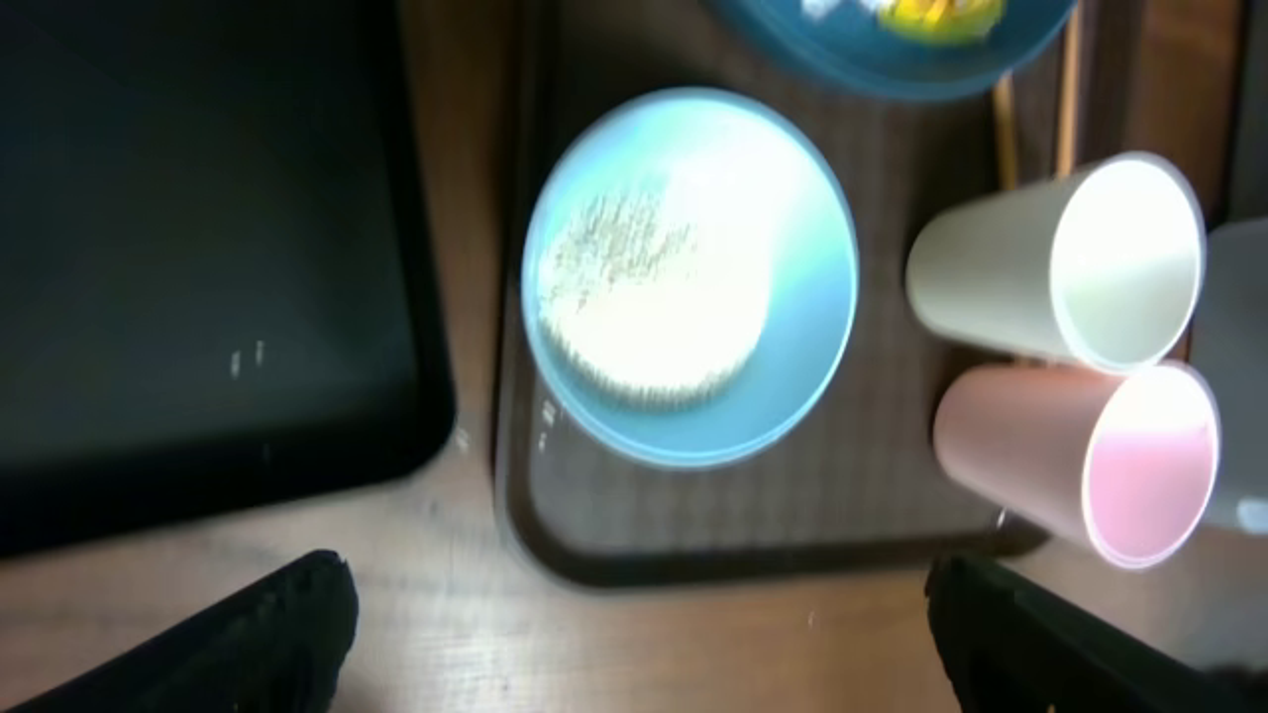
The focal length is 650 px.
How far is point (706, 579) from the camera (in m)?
0.270
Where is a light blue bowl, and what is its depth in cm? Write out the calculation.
Position in the image: (702, 131)
Opposite edges: (689, 90), (689, 468)
Size in pixels = 468 - 90 = 378 px
True size ~ 12.6 cm
Distance from the camera = focal length * true size / size in pixels = 650 * 12.6 / 378 = 21.7 cm
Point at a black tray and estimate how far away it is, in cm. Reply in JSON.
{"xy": [226, 363], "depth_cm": 21.0}
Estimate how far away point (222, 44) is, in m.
0.202
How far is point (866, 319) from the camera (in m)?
0.294
